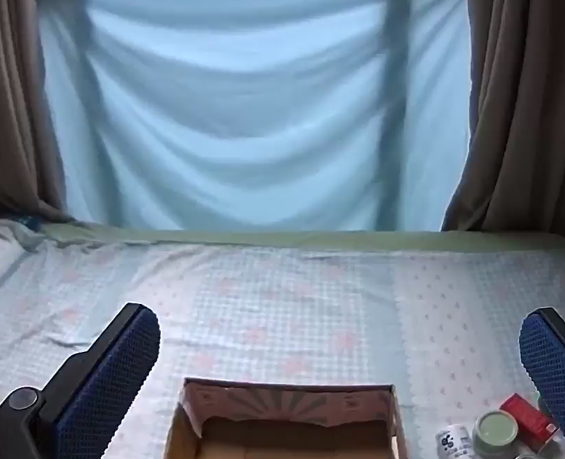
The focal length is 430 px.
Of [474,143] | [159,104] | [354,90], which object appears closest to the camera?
[474,143]

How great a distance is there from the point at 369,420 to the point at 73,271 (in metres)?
0.79

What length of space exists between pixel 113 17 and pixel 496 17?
3.365ft

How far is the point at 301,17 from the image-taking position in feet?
3.33

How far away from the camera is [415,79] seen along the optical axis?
105.5cm

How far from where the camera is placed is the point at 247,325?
33.02 inches

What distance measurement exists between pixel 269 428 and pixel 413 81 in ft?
2.98

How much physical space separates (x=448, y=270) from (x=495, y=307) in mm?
147

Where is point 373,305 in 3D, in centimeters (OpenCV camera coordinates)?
(18.3, 15.8, 85.8)

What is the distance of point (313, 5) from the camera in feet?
3.26

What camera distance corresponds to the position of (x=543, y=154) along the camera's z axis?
2.980 feet

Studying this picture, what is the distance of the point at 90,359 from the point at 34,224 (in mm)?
1281

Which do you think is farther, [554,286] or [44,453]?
[554,286]

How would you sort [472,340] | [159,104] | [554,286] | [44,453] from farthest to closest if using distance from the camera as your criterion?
1. [159,104]
2. [554,286]
3. [472,340]
4. [44,453]

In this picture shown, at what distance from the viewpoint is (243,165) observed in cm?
125.6

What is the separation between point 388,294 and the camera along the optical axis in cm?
87.7

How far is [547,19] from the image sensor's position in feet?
2.32

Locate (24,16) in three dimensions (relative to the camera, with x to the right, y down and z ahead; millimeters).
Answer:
(-751, -561, 935)

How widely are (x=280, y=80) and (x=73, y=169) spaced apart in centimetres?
79.8

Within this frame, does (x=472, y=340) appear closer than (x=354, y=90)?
Yes

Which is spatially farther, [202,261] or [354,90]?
[354,90]

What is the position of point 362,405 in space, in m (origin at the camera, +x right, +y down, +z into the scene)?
(0.112, 0.267, 0.601)

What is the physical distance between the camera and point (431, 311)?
820 mm
